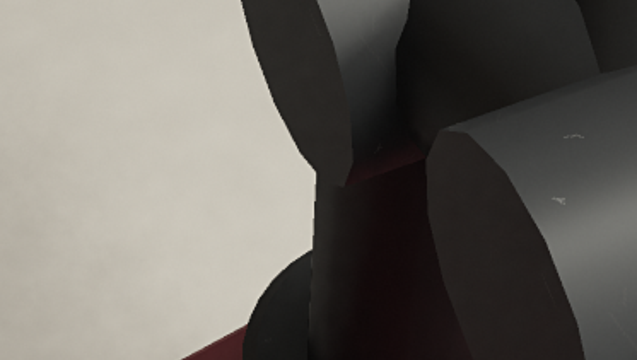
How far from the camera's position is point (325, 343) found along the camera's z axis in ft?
1.88

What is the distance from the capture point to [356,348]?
1.839 feet

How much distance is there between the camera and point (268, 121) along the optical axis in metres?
1.49

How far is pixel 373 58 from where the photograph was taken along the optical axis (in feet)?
1.44

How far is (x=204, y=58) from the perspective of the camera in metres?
1.52

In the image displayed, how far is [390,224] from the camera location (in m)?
0.51

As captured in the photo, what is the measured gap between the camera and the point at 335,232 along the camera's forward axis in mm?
525

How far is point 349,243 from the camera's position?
52.4 cm
